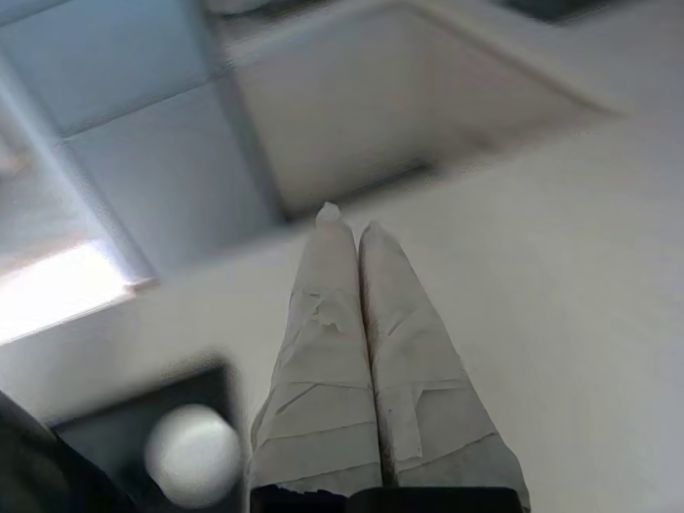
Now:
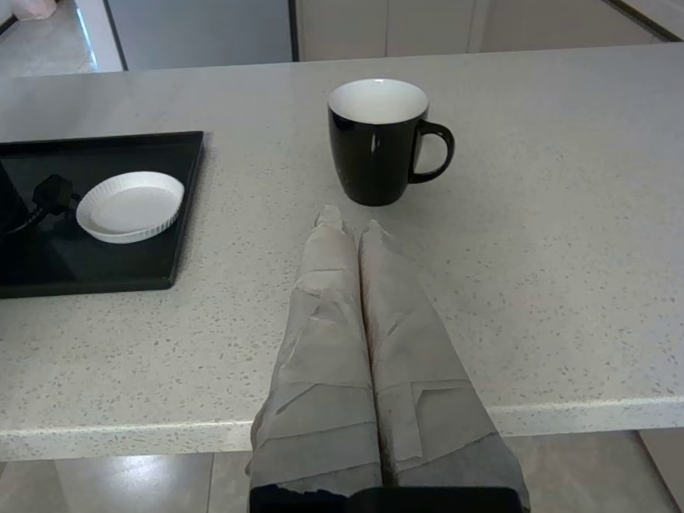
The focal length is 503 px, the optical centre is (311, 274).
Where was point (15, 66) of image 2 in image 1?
[7, 227]
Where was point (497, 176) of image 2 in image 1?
[474, 333]
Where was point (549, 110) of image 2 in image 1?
[499, 239]
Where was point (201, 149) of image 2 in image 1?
[227, 376]
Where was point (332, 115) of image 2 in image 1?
hidden
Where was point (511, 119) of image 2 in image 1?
[470, 260]
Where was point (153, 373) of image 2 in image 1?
out of view
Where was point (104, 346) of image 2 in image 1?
out of view
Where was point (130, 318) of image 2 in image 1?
out of view
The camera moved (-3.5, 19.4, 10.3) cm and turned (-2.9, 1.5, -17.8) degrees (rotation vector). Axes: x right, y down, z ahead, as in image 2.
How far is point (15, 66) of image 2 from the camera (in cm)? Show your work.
Same point in image 1: (7, 227)
Lens distortion: small
With the camera's turn undone = (7, 227) rotated by (2.9, -1.5, 17.8) degrees = (19, 105)
Parallax in y = 105 − 66 = 39 px
Pixels from centre = 105 − 274 = -169 px
Depth = (focal length × move down − pixels from centre × move ahead) ÷ parallax = (503 × 19.4 − (-169) × 10.3) ÷ 39 = (9758.2 − (-1740.7)) ÷ 39 = 11498.9 ÷ 39 = 294.8 cm
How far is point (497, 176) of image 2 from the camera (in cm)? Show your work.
Same point in image 1: (474, 333)
Lens distortion: small
With the camera's turn undone = (474, 333) rotated by (2.9, -1.5, 17.8) degrees = (437, 352)
Parallax in y = 352 − 176 = 176 px
Pixels from centre = 352 − 274 = 78 px
Depth = (focal length × move down − pixels from centre × move ahead) ÷ parallax = (503 × 19.4 − 78 × 10.3) ÷ 176 = (9758.2 − 803.4) ÷ 176 = 8954.8 ÷ 176 = 50.9 cm
